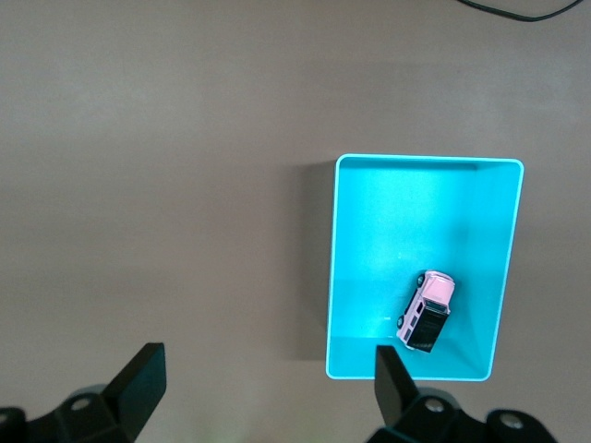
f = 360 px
[request] depth from camera for the turquoise bin
(A) 94.9 centimetres (B) 30.5 centimetres (C) 53.8 centimetres (D) 167.2 centimetres
[reply] (C) 53.8 centimetres
[request] How broad is the pink jeep toy?
(A) 9.9 centimetres (B) 17.6 centimetres (C) 5.6 centimetres
[reply] (C) 5.6 centimetres
[request] The turquoise bin near column 411, row 214 from the pink jeep toy near column 421, row 322, distance?
(A) 16.0 centimetres (B) 31.3 centimetres
[reply] (A) 16.0 centimetres
